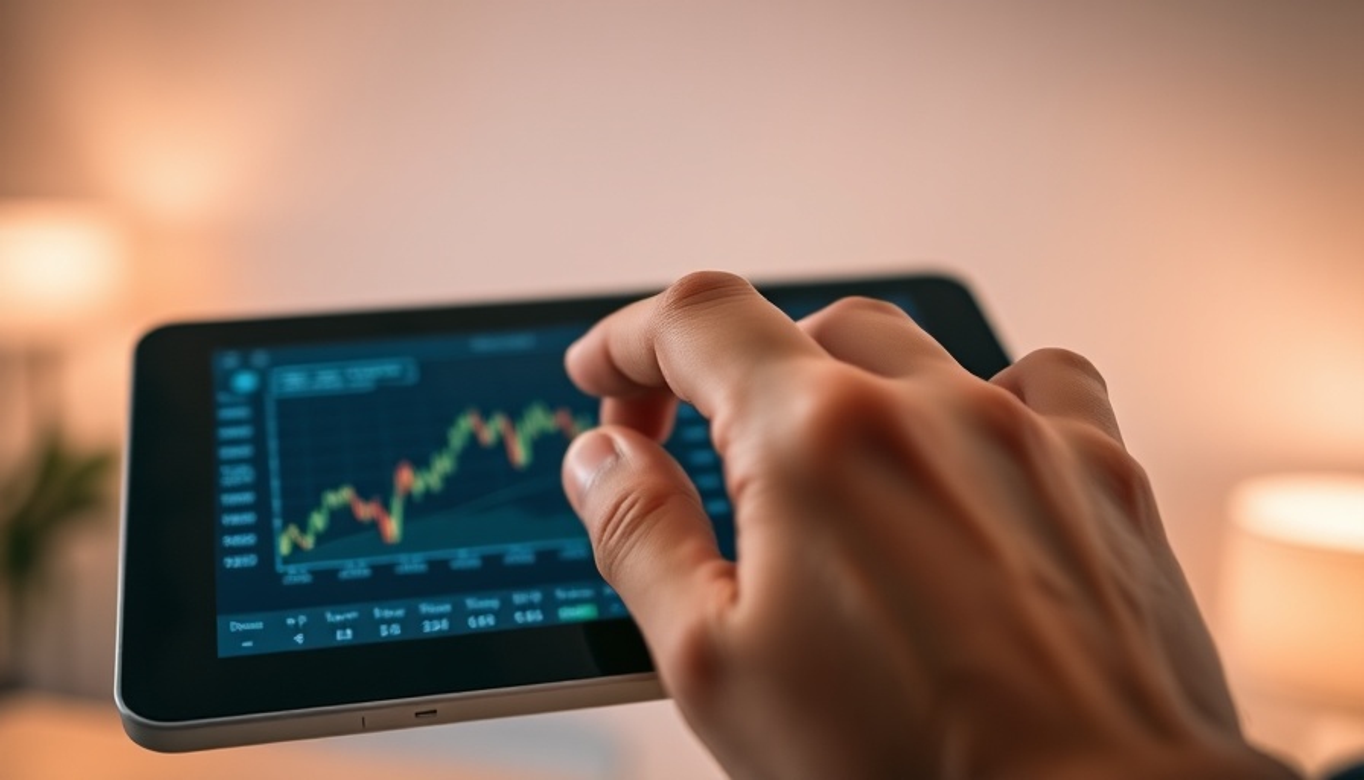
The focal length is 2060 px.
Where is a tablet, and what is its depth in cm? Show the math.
Pixel: (390, 520)
Edges: (122, 599), (987, 331)
Size in pixels = sqrt((987 - 122)^2 + (599 - 331)^2) = 906 px
Real size ≈ 21.5 cm
Depth = focal length * real size / size in pixels = 2060 * 21.5 / 906 = 48.9 cm
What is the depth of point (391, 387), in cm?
51.9
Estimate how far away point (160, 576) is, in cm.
47.3
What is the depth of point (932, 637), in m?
0.37
